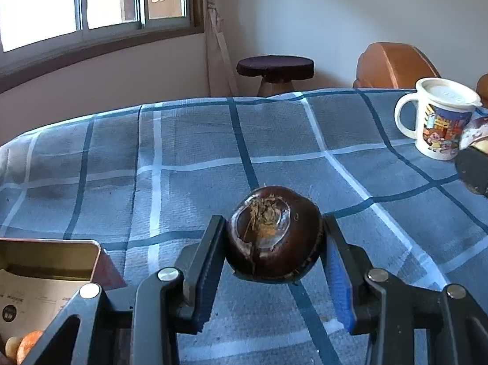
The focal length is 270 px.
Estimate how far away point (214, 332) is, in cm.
14.1
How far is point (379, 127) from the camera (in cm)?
38.4
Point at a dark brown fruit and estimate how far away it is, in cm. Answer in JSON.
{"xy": [276, 229], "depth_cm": 10.2}
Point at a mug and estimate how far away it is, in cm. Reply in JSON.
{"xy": [448, 104], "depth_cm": 28.7}
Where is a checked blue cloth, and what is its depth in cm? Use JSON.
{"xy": [136, 180], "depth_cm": 28.4}
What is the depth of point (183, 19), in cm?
197.7
